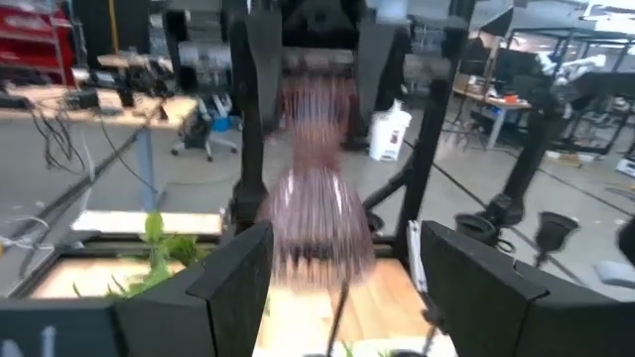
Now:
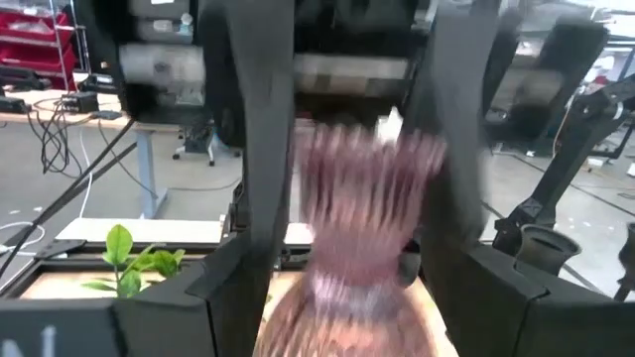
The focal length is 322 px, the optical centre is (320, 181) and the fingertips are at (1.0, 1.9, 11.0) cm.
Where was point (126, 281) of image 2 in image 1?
[158, 261]
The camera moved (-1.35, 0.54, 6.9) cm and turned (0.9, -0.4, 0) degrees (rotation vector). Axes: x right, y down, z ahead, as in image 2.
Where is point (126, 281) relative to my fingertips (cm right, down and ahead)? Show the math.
Match in image 1: (158, 261)
Lens distortion: small
Without the rotation = (158, 261) rotated by (-0.9, 0.4, 0) degrees = (160, 266)
Disparity in x = 160 - 126 = 34 px
Pixels from centre = 160 - 320 = -160 px
Depth = (focal length × move right - pixels from centre × move ahead) / disparity = (322 × (-1.35) - (-160) × 6.9) / 34 = (-434.7 - (-1104)) / 34 = 669.3 / 34 = 19.7 cm
Right of the camera = (x - centre x) × depth / focal length = (126 - 320) × 19.7 / 322 = -11.9 cm
Down from the camera = (y - centre y) × depth / focal length = (281 - 181) × 19.7 / 322 = 6.1 cm
Offset = (right, down, depth) - fingertips = (-11.9, 6.1, 19.7) - (1.0, 1.9, 11.0) = (-12.9, 4.2, 8.7) cm
Between the fingers? no
